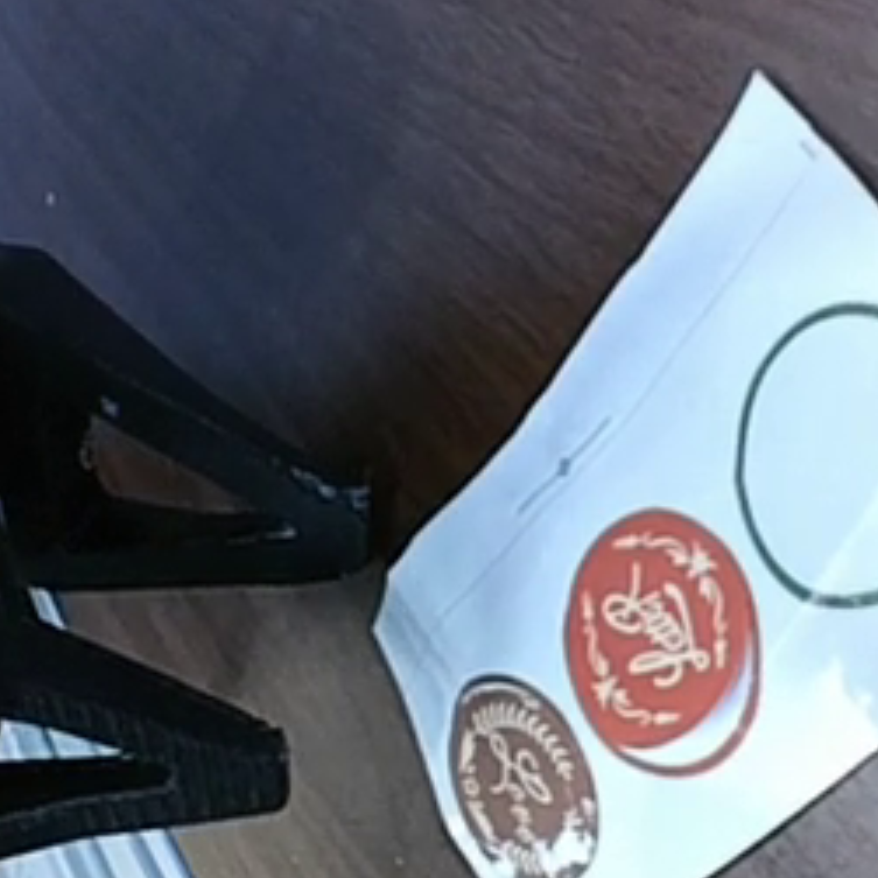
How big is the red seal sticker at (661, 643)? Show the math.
Actual size ≈ 3.4 cm
Opposite edges: (653, 511), (670, 773)
Size in the image = √((670 − 653)² + (773 − 511)²) = 263 px
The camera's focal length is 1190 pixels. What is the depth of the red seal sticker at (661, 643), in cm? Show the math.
Distance = focal length × actual size ÷ size in the image = 1190 × 3.4 ÷ 263 = 15.4 cm
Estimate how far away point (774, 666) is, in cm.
13.3
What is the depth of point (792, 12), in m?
0.131
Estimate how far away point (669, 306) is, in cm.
14.7
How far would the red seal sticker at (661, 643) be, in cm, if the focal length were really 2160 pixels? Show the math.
Distance = focal length × actual size ÷ size in the image = 2160 × 3.4 ÷ 263 = 27.9 cm
